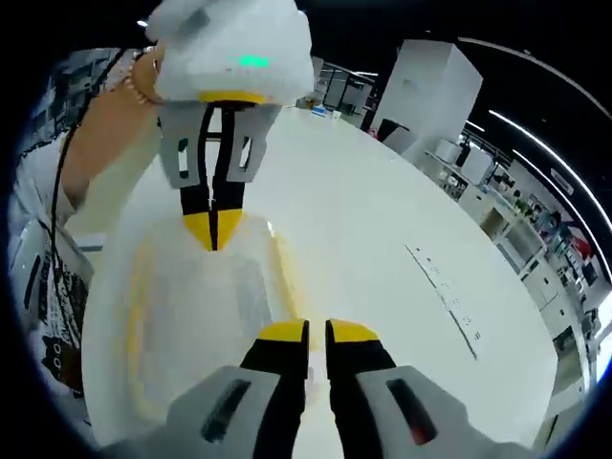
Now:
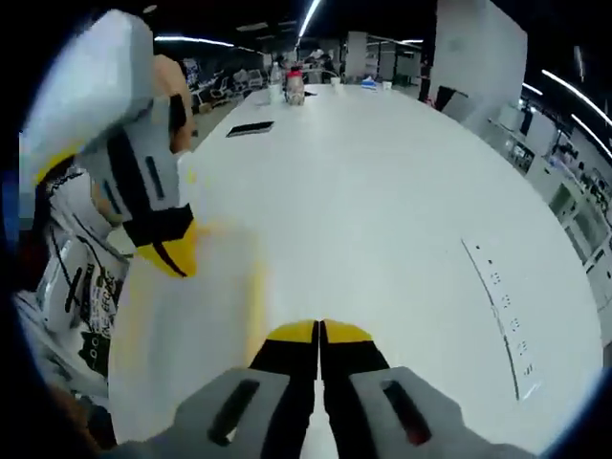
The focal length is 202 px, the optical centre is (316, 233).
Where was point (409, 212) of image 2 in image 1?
[361, 222]
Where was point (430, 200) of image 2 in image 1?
[376, 214]
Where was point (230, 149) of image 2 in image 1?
hidden
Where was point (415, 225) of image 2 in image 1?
[366, 231]
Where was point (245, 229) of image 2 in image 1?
hidden
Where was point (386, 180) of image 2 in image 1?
[340, 197]
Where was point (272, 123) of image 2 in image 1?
hidden
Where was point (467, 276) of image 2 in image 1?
[411, 268]
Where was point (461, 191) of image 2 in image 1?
[400, 209]
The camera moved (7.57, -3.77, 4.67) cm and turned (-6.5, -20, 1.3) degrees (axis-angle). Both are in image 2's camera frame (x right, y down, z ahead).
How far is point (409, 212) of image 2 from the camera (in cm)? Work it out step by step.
In image 1: (361, 222)
Lens distortion: too large to triangulate
Estimated depth ≈ 31.8 cm
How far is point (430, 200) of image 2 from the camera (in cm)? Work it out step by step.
In image 1: (376, 214)
Lens distortion: too large to triangulate
Estimated depth ≈ 34.6 cm
